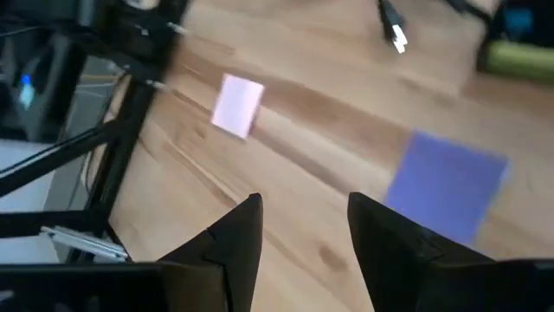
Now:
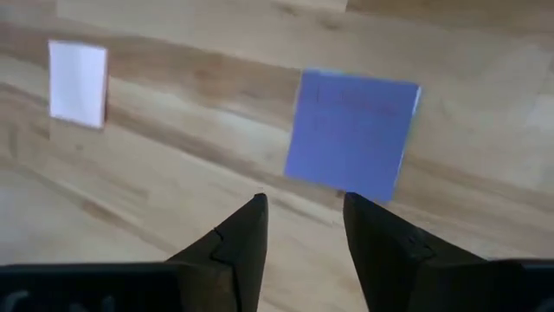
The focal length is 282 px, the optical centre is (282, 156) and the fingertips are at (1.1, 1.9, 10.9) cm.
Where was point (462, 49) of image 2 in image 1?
out of view
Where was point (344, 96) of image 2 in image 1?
[443, 156]
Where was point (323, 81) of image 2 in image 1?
[428, 142]
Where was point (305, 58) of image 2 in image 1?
[418, 122]
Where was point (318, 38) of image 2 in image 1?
[430, 110]
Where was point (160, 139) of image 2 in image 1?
[285, 156]
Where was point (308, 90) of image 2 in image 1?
[414, 146]
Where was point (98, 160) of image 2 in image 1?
[235, 161]
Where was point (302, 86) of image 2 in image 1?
[410, 141]
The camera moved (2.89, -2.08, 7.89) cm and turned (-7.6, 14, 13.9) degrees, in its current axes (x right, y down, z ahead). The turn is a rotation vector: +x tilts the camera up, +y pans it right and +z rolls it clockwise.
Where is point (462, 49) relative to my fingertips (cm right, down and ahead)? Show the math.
Match in image 1: out of view, so can't triangulate
Depth by eye: about 16.6 cm
Right of the camera = (x - centre x) * depth / focal length = (462 - 282) * 16.6 / 282 = 10.6 cm
Down from the camera = (y - centre y) * depth / focal length = (49 - 156) * 16.6 / 282 = -6.3 cm
From the fingertips = (right, down, depth) - fingertips = (10.6, -6.3, 16.6) - (1.1, 1.9, 10.9) = (9.5, -8.2, 5.7) cm
Between the fingers? no
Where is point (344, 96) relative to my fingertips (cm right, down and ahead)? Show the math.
Match in image 1: (443, 156)
Lens distortion: small, but there's too little parallax to triangulate reliably
Depth by eye: about 19.1 cm
Right of the camera = (x - centre x) * depth / focal length = (344 - 282) * 19.1 / 282 = 4.2 cm
Down from the camera = (y - centre y) * depth / focal length = (96 - 156) * 19.1 / 282 = -4.1 cm
From the fingertips = (right, down, depth) - fingertips = (4.2, -4.1, 19.1) - (1.1, 1.9, 10.9) = (3.1, -6.0, 8.2) cm
Between the fingers? no
